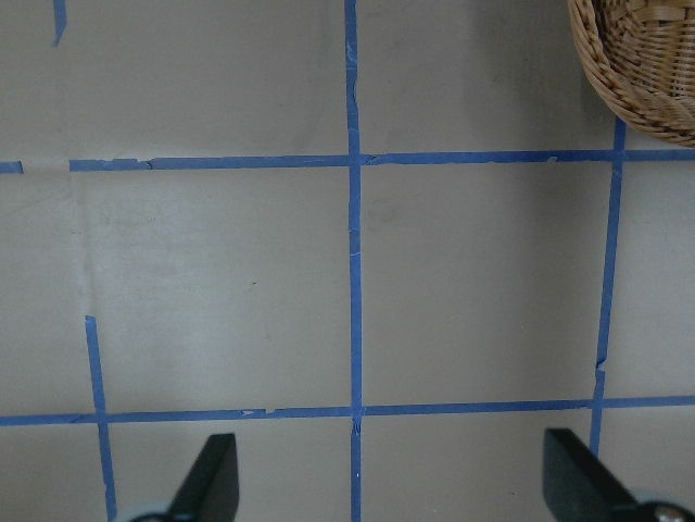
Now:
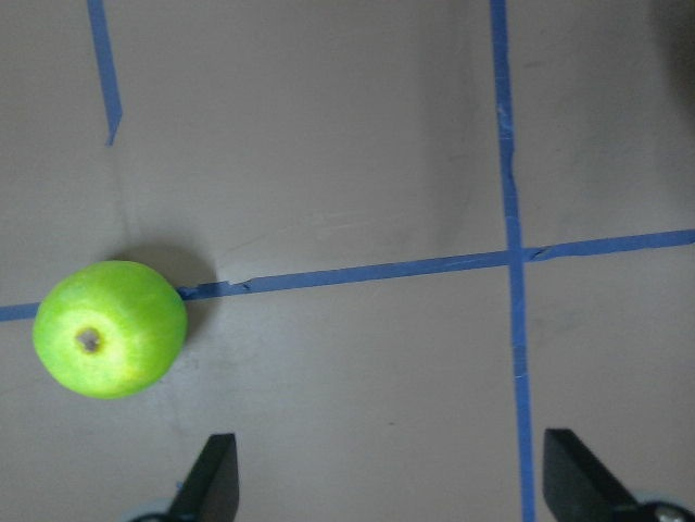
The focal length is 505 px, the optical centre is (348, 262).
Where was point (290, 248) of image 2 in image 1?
[185, 136]
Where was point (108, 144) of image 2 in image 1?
[53, 45]
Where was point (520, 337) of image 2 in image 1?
[356, 224]
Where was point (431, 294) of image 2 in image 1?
[290, 183]
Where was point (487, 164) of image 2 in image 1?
[335, 86]
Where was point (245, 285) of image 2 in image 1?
[149, 163]
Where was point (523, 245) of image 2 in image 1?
[361, 151]
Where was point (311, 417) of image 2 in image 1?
[193, 272]
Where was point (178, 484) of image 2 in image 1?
[87, 316]
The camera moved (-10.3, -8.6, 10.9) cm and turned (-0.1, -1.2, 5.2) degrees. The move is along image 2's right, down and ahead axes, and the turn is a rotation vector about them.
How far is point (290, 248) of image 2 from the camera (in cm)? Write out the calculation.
Match in image 1: (185, 136)
Lens distortion: small
With the camera's turn undone = (185, 136) rotated by (0.1, 1.2, -5.2) degrees = (186, 151)
Shift in x = 186 - 290 = -104 px
Pixels from centre = 186 - 348 = -162 px
Depth = (focal length · move right - pixels from centre · move ahead) / shift = (505 · (-10.3) - (-162) · 10.9) / (-104) = (-5201.5 - (-1765.8)) / (-104) = -3435.7 / (-104) = 33.0 cm
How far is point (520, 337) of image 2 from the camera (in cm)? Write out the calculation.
Match in image 1: (356, 224)
Lens distortion: small
With the camera's turn undone = (356, 224) rotated by (0.1, 1.2, -5.2) degrees = (363, 222)
Shift in x = 363 - 520 = -157 px
Pixels from centre = 363 - 348 = 15 px
Depth = (focal length · move right - pixels from centre · move ahead) / shift = (505 · (-10.3) - 15 · 10.9) / (-157) = (-5201.5 - 163.5) / (-157) = -5365 / (-157) = 34.2 cm
